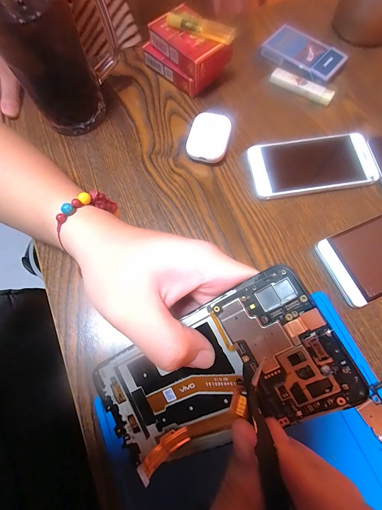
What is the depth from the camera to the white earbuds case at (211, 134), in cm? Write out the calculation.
Edges: (215, 113), (202, 162)
Actual size parallel to the image plane ~ 5.8 cm
Size in pixels = sqrt((215 - 202)**2 + (162 - 113)**2) = 51 px
Focal length ~ 240 px
Distance = focal length * actual size / size in pixels = 240 * 5.8 / 51 = 27.3 cm
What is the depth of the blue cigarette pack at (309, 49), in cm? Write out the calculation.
Edges: (268, 38), (337, 72)
Actual size parallel to the image plane ~ 10.2 cm
Size in pixels = sqrt((337 - 268)**2 + (72 - 38)**2) = 77 px
Distance = focal length * actual size / size in pixels = 240 * 10.2 / 77 = 31.8 cm
